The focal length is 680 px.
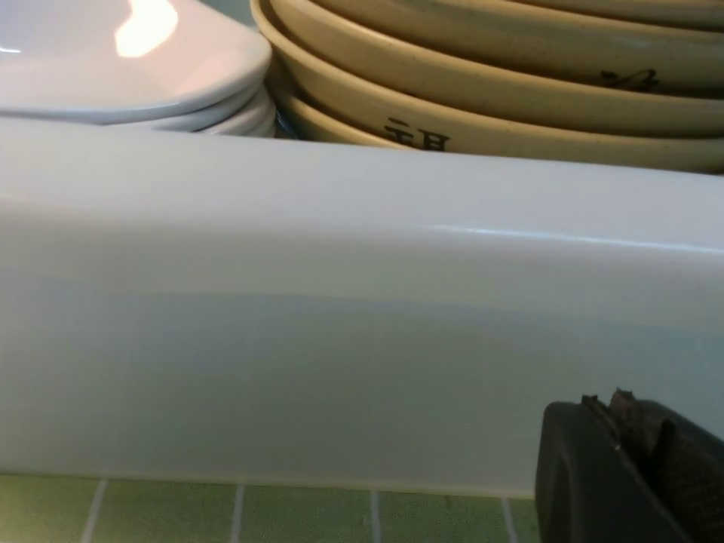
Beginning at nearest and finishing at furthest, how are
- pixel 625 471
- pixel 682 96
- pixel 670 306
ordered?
pixel 625 471, pixel 670 306, pixel 682 96

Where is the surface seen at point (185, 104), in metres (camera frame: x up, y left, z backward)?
(0.053, 0.055, -0.214)

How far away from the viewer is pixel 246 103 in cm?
24.0

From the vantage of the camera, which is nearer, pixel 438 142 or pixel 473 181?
pixel 473 181

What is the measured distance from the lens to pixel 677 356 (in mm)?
171

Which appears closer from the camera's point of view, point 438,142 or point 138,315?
point 138,315

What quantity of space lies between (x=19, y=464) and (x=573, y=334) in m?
0.18

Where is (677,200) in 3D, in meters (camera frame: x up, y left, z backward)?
(0.017, -0.074, -0.163)

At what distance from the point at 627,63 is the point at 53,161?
0.531 feet

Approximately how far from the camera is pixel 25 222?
5.52 inches

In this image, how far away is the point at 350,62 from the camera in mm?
230

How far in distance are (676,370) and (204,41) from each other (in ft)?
0.67

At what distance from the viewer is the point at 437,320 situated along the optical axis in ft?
0.54

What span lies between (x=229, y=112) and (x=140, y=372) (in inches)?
3.75

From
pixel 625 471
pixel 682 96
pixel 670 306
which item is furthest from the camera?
pixel 682 96

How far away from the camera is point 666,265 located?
151mm

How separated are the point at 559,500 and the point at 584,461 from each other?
1.2cm

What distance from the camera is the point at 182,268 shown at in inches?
5.90

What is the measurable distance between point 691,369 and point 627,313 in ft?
0.10

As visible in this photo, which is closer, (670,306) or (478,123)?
(670,306)

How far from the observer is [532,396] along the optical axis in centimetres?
18.8

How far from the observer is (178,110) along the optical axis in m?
0.21

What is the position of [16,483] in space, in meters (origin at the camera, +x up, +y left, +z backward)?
(-0.072, 0.117, -0.228)
